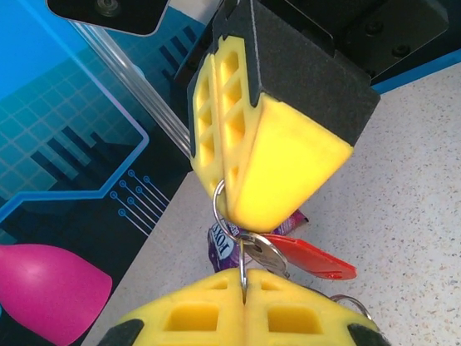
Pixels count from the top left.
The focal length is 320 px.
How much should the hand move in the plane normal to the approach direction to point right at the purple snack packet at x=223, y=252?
left: 1.3in and down: 10.1in
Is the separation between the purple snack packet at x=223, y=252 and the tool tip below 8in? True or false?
false
